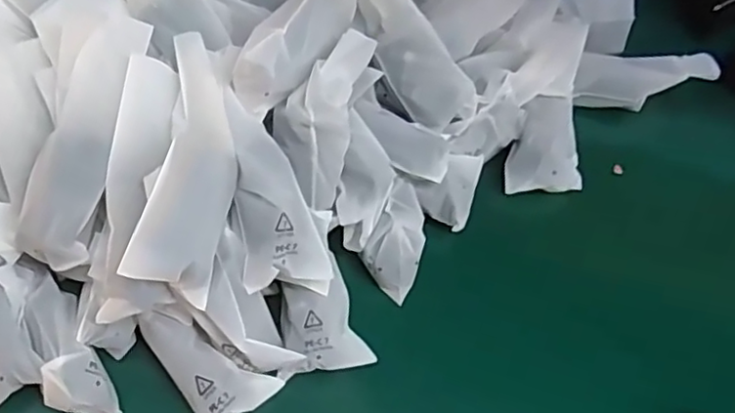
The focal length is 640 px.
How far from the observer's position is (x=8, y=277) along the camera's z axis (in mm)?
352

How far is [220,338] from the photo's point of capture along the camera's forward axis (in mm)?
355

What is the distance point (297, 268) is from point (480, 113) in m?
0.199

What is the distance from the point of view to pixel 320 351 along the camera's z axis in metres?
0.377

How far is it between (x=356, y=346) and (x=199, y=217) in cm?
12.7

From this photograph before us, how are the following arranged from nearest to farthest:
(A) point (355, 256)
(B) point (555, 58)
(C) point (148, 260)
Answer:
(C) point (148, 260) → (A) point (355, 256) → (B) point (555, 58)

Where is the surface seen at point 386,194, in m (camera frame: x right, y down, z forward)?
(0.011, -0.008, 0.438)

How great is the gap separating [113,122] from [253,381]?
0.170 m

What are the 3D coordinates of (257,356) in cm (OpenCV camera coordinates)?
(-6.4, 8.8, 36.2)

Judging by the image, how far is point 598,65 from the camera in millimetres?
541

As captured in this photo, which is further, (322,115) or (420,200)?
(420,200)

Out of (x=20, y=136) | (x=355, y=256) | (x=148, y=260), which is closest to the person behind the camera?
(x=148, y=260)

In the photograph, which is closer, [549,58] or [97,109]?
[97,109]

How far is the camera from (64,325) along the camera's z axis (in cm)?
34.4

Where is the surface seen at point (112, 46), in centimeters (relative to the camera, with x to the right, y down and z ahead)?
(-14.5, -9.1, 34.6)

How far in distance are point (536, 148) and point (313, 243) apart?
20.8cm

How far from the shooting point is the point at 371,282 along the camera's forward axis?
17.32 inches

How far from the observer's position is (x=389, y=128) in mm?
441

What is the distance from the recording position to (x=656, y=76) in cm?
55.0

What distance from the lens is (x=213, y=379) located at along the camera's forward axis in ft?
1.146

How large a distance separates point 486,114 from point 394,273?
0.474 feet

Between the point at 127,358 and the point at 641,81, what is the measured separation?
44.3 cm

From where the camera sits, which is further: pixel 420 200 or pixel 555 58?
pixel 555 58
